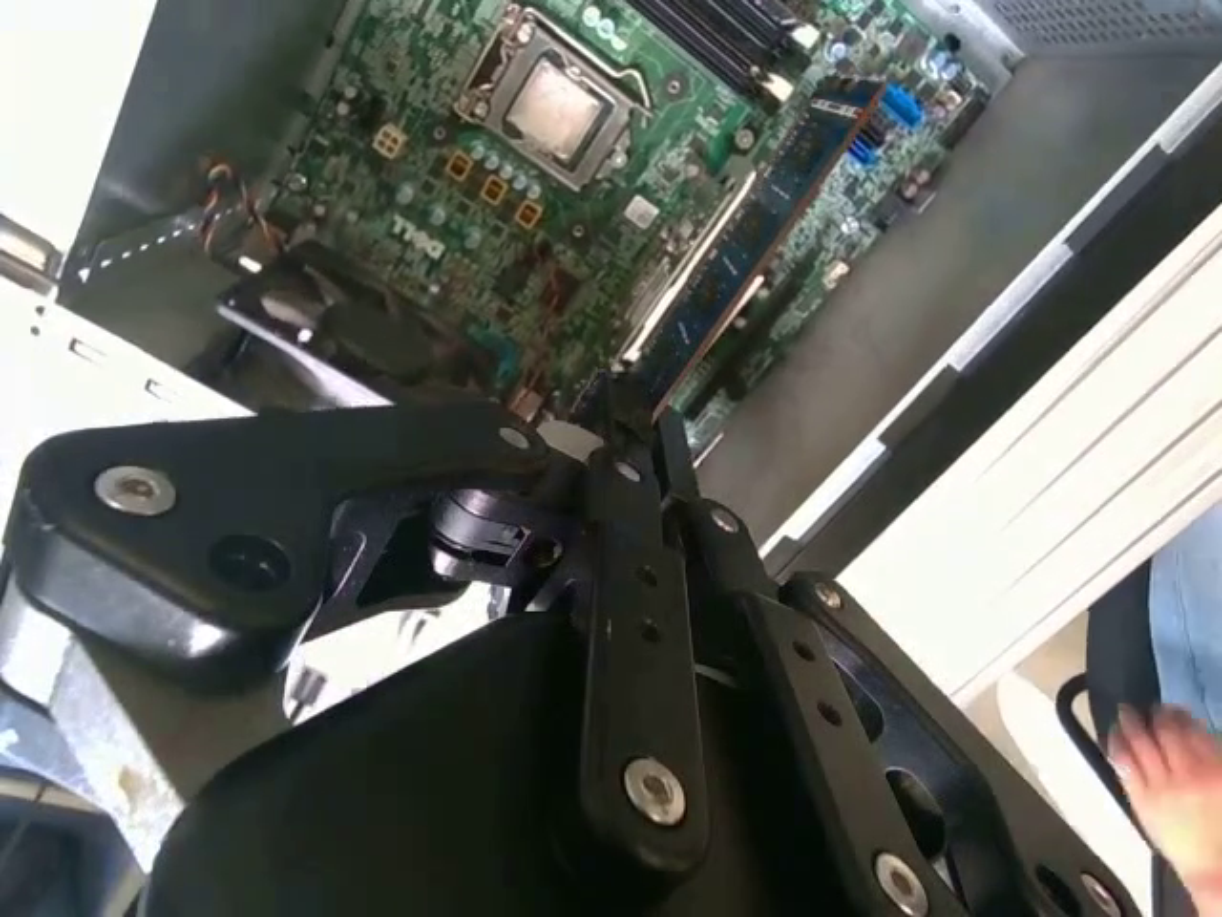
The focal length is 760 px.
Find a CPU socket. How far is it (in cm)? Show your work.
Pixel: (537, 86)
Edges: (481, 55), (628, 145)
Size in the image = √((628 - 481)² + (145 - 55)²) = 172 px
Physical size ≈ 7.3 cm
Distance from the camera = focal length · physical size / size in the image = 760 · 7.3 / 172 = 32.3 cm
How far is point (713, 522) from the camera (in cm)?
12.4
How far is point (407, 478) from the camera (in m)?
0.091
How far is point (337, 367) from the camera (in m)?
0.243
